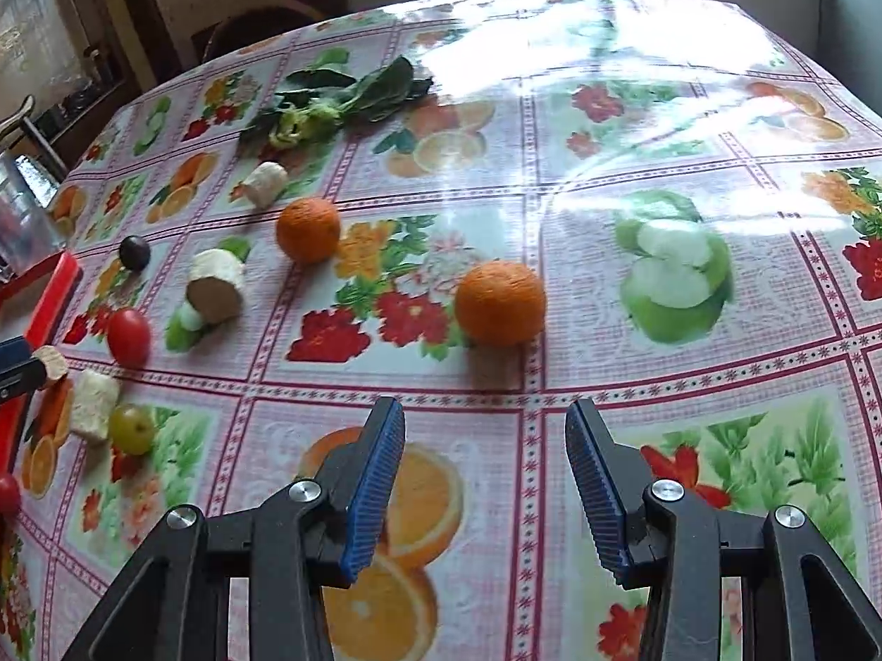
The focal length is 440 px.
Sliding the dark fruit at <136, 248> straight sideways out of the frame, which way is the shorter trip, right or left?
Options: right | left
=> left
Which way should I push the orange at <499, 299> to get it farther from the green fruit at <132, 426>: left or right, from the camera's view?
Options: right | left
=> right
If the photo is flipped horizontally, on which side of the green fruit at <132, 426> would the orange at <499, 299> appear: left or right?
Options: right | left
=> left
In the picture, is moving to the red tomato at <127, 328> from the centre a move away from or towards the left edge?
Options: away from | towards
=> towards
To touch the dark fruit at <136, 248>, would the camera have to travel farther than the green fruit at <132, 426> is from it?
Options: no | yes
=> yes
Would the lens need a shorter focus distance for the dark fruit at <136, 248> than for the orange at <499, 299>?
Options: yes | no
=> no
